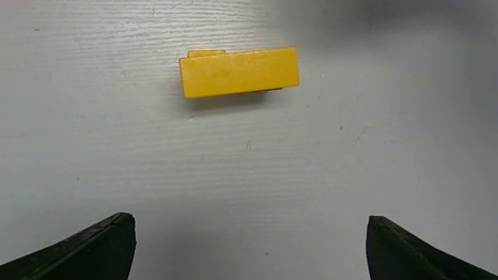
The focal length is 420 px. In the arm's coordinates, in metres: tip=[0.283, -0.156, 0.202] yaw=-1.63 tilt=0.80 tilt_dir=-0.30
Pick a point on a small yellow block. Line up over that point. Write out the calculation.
Small yellow block: pixel (211, 72)
Going straight down, the gripper lands at: (202, 172)
Gap right in the picture ≈ 0.001 m
Gap up in the picture ≈ 0.069 m
Picture right, in the arm's axes = (cos(yaw), sin(yaw)) = (cos(-1.63), sin(-1.63)) = (-0.059, -0.998)
Picture up, in the arm's axes = (-sin(yaw), cos(yaw)) = (0.998, -0.059)
Move = gap right × picture right + gap up × picture up = 0.001 × (-0.059, -0.998) + 0.069 × (0.998, -0.059) = (0.069, -0.005) m
Target = tip + move = (0.283, -0.156) + (0.069, -0.005) = (0.352, -0.161) m
Distance to move = √(0.069² + (-0.005)²) = 0.069 m
Lined up before moving (within 0.02 m)? 0.069 ≥ 0.02, so no
